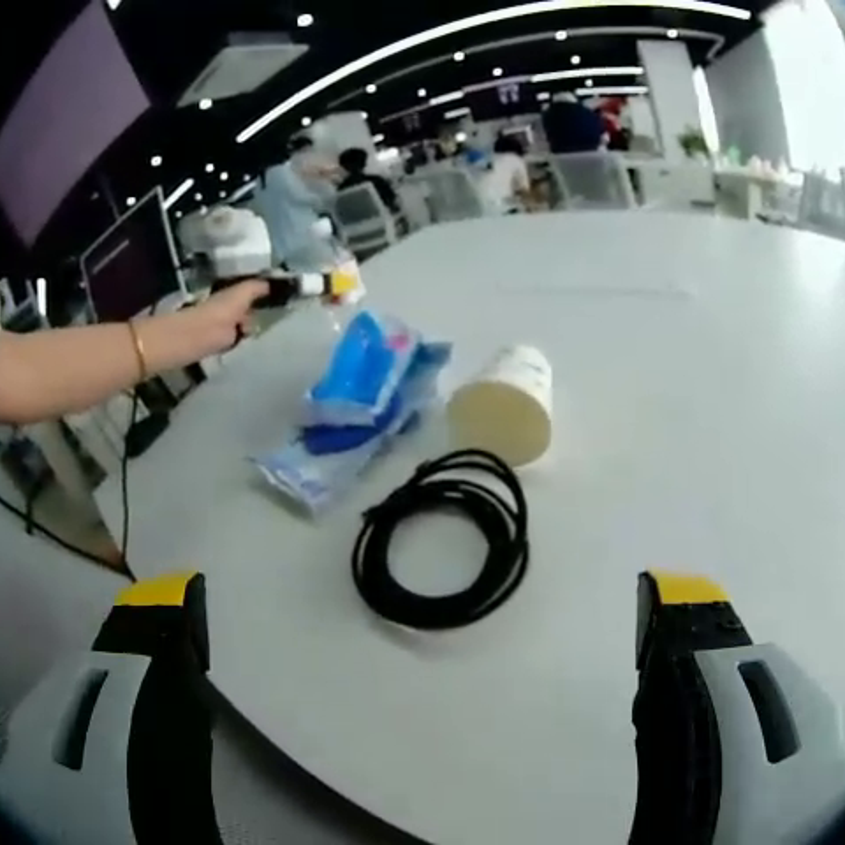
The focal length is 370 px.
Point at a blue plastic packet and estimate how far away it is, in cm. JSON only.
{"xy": [351, 396], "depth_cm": 33.5}
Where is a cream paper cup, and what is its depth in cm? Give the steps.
Pixel: (504, 404)
Edge pixels: (446, 405), (551, 405)
Apparent size = 551 - 446 = 105 px
Physical size ≈ 6.9 cm
Depth = focal length × physical size / apparent size = 370 × 6.9 / 105 = 24.3 cm
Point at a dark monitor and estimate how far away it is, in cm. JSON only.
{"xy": [125, 261], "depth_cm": 55.6}
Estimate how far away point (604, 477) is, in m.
0.22
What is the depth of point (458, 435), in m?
0.26
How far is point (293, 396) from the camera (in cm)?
44.0
